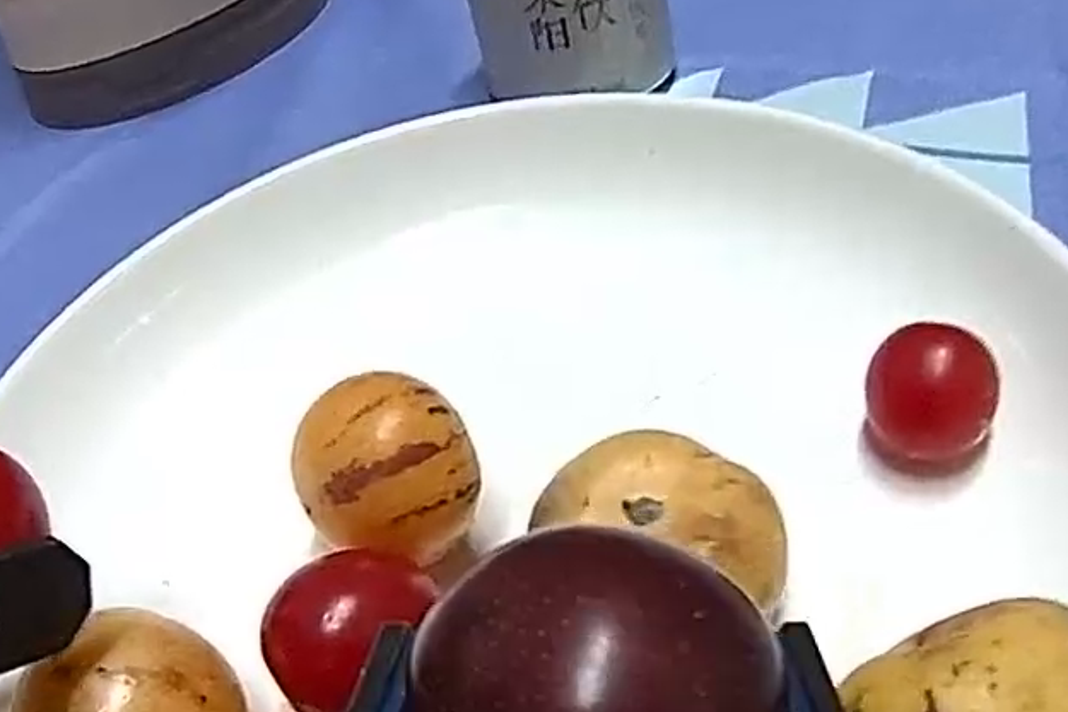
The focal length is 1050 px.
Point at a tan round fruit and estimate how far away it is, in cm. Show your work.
Pixel: (658, 484)
Endpoints: (566, 466), (786, 546)
Size in pixels = √((786 - 566)² + (546 - 466)²) = 234 px
Physical size ≈ 4.0 cm
Depth = focal length · physical size / size in pixels = 1050 · 4.0 / 234 = 17.9 cm
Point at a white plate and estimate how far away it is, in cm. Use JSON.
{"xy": [583, 268], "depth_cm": 26.0}
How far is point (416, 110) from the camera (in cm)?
35.7
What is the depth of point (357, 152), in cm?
26.8
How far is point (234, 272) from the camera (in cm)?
25.8
